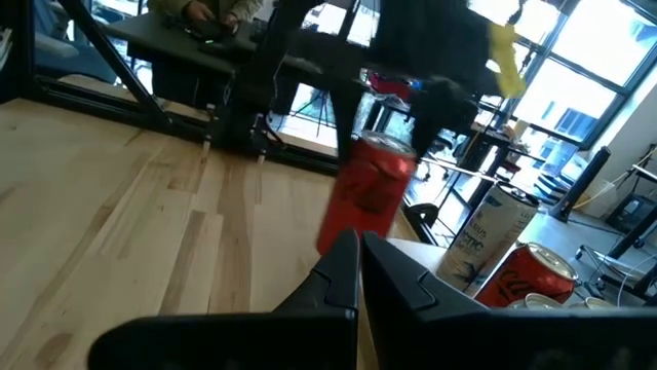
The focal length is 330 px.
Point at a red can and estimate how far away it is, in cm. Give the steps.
Location: (375, 175)
Edges: (334, 186), (395, 212)
Size in pixels = √((395 - 334)² + (212 - 186)²) = 66 px
True size ≈ 5.7 cm
Depth = focal length · true size / size in pixels = 330 · 5.7 / 66 = 28.5 cm
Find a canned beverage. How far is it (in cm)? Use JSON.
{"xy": [535, 298], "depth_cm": 26.8}
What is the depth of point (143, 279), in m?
0.345
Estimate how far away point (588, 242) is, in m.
3.821
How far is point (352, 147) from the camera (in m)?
0.274
